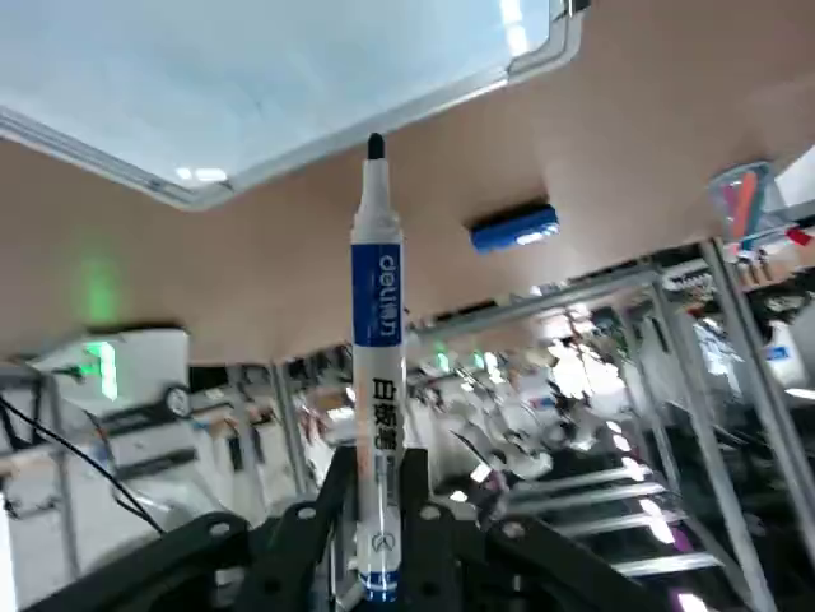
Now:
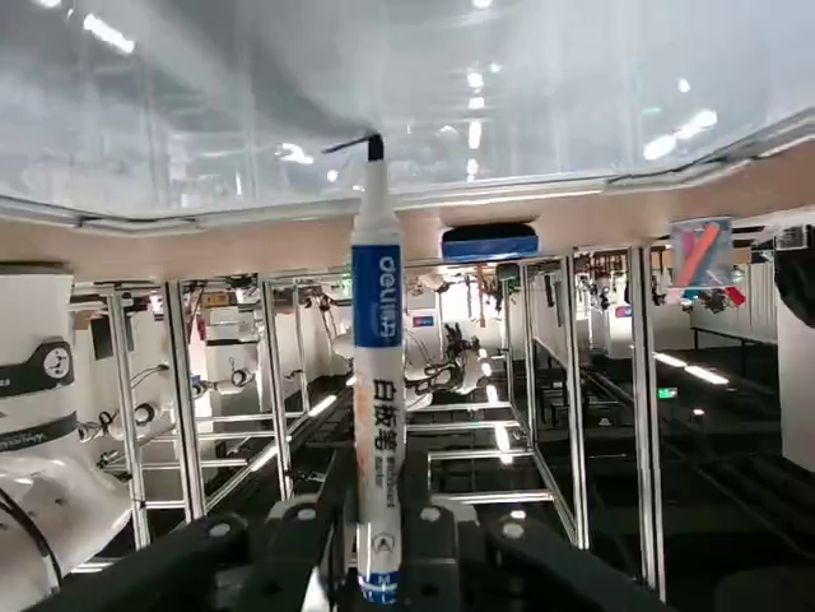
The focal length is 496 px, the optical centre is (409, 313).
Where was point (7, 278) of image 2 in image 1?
[141, 336]
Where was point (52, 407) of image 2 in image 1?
[176, 439]
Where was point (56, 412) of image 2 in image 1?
[179, 443]
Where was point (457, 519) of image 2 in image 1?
on the gripper
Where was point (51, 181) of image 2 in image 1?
[125, 131]
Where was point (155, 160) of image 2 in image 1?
[174, 92]
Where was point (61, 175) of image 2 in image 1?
[128, 119]
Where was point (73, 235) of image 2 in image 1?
[170, 256]
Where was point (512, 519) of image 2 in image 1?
on the gripper
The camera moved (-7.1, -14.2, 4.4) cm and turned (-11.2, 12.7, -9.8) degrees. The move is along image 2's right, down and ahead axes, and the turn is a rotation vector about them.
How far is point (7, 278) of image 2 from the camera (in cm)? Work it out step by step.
In image 1: (141, 336)
Lens distortion: small
With the camera's turn undone = (141, 336) rotated by (11.2, -12.7, 9.8) degrees = (-22, 168)
Shift in y = 168 − 278 = -110 px
Pixels from centre = 168 − 313 = -145 px
Depth = (focal length × move down − pixels from centre × move ahead) / shift = (496 × (-14.2) − (-145) × 4.4) / (-110) = (-7043.2 − (-638)) / (-110) = -6405.2 / (-110) = 58.2 cm
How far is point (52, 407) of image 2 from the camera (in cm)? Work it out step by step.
In image 1: (176, 439)
Lens distortion: small
With the camera's turn undone = (176, 439) rotated by (11.2, -12.7, 9.8) degrees = (19, 294)
Shift in y = 294 − 407 = -113 px
Pixels from centre = 294 − 313 = -19 px
Depth = (focal length × move down − pixels from centre × move ahead) / shift = (496 × (-14.2) − (-19) × 4.4) / (-113) = (-7043.2 − (-83.6)) / (-113) = -6959.6 / (-113) = 61.6 cm
